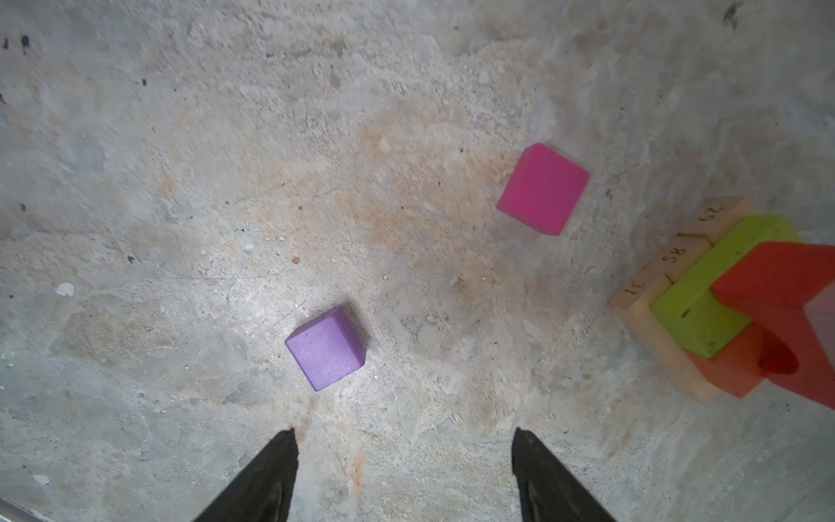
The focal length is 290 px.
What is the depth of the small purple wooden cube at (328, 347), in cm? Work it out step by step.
Actual size ≈ 3.1 cm
Endpoints: (298, 364), (355, 333)
Size in the image = √((355 − 298)² + (364 − 333)²) = 65 px
Distance from the camera = focal length × actual size ÷ size in the image = 290 × 3.1 ÷ 65 = 13.8 cm
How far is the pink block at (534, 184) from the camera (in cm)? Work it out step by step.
Actual size ≈ 3.3 cm
Endpoints: (513, 173), (574, 206)
Size in the image = √((574 − 513)² + (206 − 173)²) = 69 px
Distance from the camera = focal length × actual size ÷ size in the image = 290 × 3.3 ÷ 69 = 13.9 cm
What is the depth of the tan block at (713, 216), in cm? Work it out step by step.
Actual size ≈ 1.8 cm
Endpoints: (705, 205), (726, 233)
Size in the image = √((726 − 705)² + (233 − 205)²) = 35 px
Distance from the camera = focal length × actual size ÷ size in the image = 290 × 1.8 ÷ 35 = 14.9 cm
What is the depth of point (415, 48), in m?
0.135
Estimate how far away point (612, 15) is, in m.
0.137
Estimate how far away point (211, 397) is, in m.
0.164
